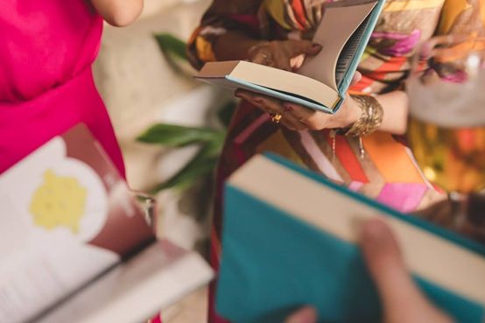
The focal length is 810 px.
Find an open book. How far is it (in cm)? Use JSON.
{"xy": [318, 68], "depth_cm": 88.1}
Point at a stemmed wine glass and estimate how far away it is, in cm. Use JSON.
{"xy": [461, 114], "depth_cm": 68.9}
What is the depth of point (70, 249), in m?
0.694
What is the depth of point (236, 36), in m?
1.080
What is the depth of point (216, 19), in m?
1.114
